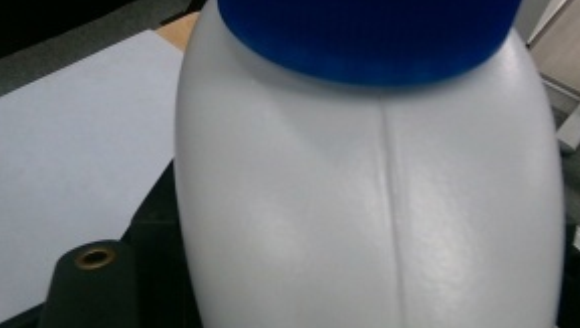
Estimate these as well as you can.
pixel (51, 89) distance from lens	38.7 cm.
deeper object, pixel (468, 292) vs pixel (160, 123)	Pixel (160, 123).
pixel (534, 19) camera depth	143.2 cm.
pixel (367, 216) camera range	6.4 cm.
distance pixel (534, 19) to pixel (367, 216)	166.1 cm.
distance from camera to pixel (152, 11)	156.6 cm.
